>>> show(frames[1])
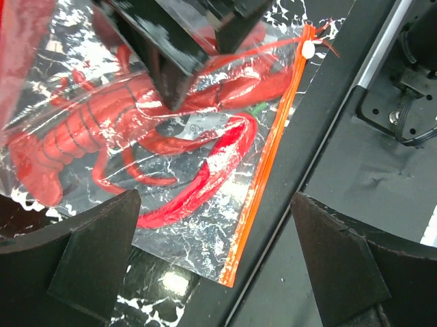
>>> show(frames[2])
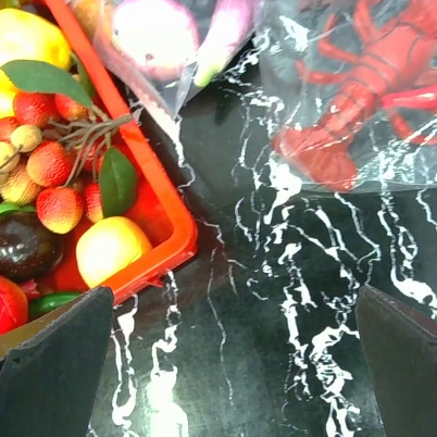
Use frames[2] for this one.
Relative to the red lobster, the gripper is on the left.
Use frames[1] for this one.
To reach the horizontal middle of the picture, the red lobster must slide right.
